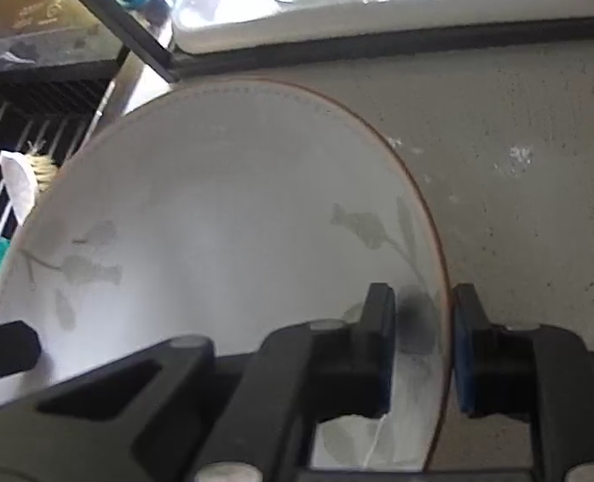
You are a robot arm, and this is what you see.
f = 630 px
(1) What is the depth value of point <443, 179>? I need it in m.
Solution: It's 0.24 m away.
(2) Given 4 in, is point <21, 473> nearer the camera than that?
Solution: Yes.
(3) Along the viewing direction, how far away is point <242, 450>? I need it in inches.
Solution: Around 3 in.
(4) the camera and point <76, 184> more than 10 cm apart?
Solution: Yes.
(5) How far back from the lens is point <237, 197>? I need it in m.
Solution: 0.20 m or so.
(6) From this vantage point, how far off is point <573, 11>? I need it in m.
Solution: Around 0.22 m.
